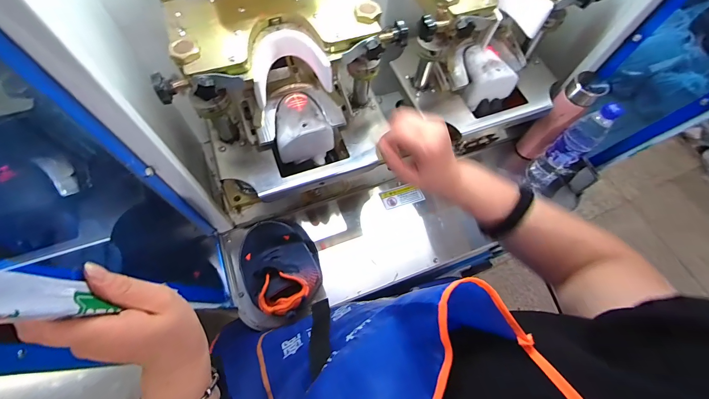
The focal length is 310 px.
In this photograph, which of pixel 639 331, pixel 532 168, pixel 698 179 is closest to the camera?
pixel 639 331

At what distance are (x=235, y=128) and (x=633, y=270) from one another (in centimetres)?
59.5

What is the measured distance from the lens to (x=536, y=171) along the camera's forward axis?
76.7cm

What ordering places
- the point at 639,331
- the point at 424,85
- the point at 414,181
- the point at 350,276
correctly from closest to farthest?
the point at 639,331 → the point at 414,181 → the point at 424,85 → the point at 350,276

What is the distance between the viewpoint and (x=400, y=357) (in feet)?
0.975

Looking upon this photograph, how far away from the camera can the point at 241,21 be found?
433 mm

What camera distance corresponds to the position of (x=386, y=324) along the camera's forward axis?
354mm

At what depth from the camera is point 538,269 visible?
16.23 inches

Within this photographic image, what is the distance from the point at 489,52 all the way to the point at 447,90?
109 millimetres

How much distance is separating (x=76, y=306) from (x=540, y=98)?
2.524 ft

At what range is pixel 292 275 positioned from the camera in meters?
0.542

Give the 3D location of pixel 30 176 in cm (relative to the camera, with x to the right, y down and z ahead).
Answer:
(-49.6, -3.6, 48.0)

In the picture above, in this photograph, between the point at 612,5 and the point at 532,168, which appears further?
the point at 532,168

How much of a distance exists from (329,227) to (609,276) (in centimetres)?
60.6

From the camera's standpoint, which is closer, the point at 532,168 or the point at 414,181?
the point at 414,181

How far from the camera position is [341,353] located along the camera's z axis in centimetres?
34.7

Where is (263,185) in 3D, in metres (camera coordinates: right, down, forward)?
(-0.150, -0.023, 0.519)

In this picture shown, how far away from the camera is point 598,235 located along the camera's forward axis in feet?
1.212

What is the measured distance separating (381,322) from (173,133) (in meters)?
0.503

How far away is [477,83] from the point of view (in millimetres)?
607

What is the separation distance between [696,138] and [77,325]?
2662 millimetres

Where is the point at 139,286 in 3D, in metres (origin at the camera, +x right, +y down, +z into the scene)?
(-0.176, 0.071, 0.256)

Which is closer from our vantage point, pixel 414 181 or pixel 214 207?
pixel 414 181
